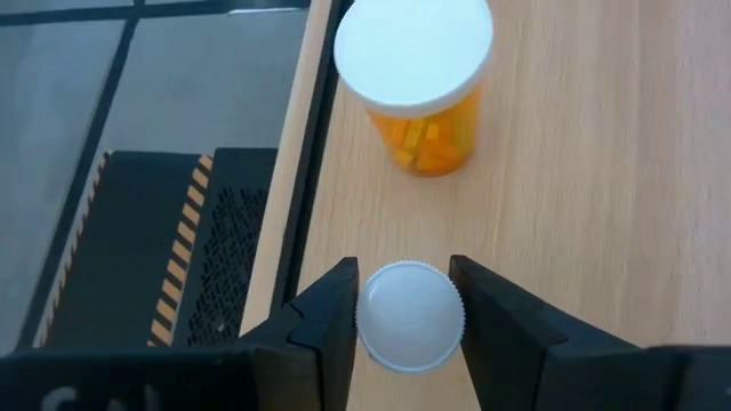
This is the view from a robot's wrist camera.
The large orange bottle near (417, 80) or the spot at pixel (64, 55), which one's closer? Closer: the large orange bottle near (417, 80)
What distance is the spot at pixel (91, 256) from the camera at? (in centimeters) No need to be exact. Approximately 129 cm.
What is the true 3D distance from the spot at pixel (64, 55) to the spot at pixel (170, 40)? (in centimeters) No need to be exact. About 56 cm apart.
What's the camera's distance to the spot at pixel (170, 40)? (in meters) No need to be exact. Depth: 1.47 m.
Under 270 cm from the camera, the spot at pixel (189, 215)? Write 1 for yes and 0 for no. 1
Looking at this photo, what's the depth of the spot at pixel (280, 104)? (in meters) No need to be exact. It's roughly 1.26 m from the lens.
